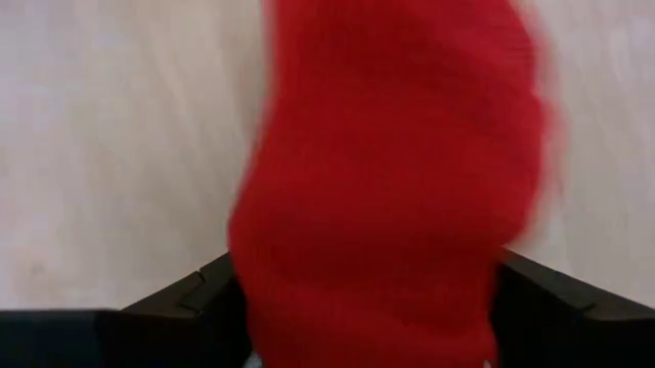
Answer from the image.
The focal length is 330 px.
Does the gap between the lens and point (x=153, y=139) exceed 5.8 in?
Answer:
No.
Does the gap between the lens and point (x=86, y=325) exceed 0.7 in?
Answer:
Yes.
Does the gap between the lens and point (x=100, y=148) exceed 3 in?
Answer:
Yes.
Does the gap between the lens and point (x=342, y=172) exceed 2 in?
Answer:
Yes.
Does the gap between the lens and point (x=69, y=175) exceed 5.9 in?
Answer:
No.
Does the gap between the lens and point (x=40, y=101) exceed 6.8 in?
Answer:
No.
